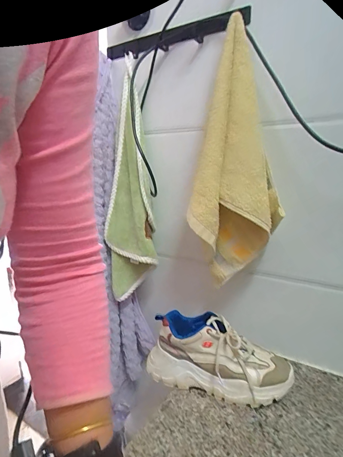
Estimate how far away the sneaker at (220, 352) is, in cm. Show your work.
Opposite edges: (156, 342), (295, 377)
Actual size across the line of sight ≈ 26.0 cm
Apparent size = √((295 − 156)² + (377 − 342)²) = 143 px
Focal length ≈ 290 px
Depth = focal length × actual size ÷ apparent size = 290 × 26.0 ÷ 143 = 52.7 cm
